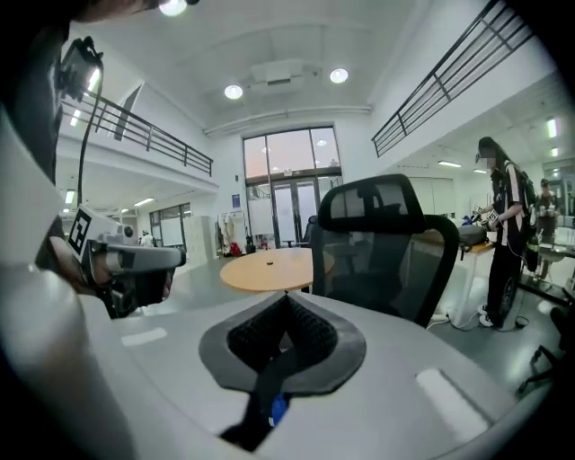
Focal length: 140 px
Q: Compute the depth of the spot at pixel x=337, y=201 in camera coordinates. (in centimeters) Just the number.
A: 47.1
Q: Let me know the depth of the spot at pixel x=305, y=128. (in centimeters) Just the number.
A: 452.7
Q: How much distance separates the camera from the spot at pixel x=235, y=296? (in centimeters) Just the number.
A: 202.2
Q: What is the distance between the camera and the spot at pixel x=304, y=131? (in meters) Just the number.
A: 4.539
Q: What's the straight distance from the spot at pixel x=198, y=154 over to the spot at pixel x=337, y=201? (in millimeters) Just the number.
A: 5044
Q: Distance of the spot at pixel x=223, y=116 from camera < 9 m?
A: yep
